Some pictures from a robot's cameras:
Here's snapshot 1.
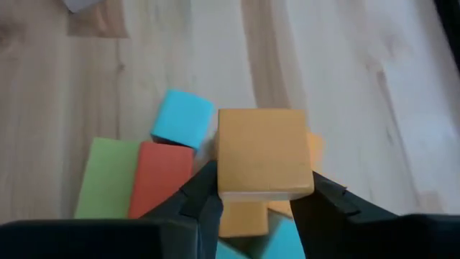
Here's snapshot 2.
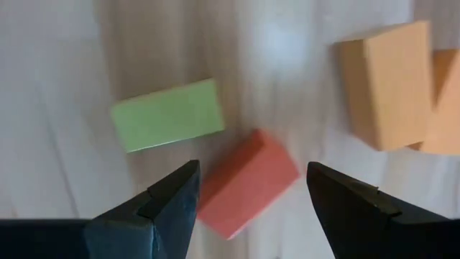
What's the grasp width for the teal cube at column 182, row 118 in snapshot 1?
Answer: 1.2 inches or so.
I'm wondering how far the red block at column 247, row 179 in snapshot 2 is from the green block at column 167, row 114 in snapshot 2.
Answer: It comes to 2.3 inches.
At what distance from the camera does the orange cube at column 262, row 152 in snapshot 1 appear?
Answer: 3.1 inches, roughly.
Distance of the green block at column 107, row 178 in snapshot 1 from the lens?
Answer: Roughly 5.4 inches.
